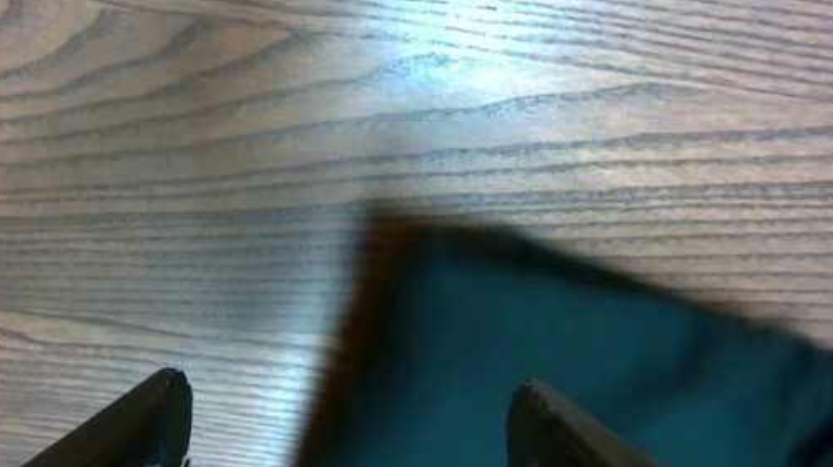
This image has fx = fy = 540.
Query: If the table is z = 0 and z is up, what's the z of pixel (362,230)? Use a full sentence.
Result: Pixel (362,230) is 0.0 centimeters above the table.
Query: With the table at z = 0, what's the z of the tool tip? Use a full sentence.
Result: To bring its tips level with the table, the hand must descend 11.7 centimeters.
